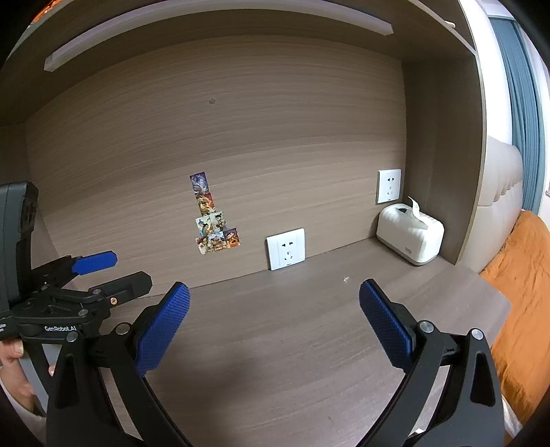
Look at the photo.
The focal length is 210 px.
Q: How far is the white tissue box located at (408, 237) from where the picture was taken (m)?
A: 0.411 m
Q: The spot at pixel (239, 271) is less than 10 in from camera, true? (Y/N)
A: N
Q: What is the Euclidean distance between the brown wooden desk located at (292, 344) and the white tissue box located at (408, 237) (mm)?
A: 342 mm
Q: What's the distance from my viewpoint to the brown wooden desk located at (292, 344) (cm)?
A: 29.9 cm
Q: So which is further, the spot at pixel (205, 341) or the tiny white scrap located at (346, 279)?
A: The tiny white scrap located at (346, 279)
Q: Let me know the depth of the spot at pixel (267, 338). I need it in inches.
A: 12.4 in
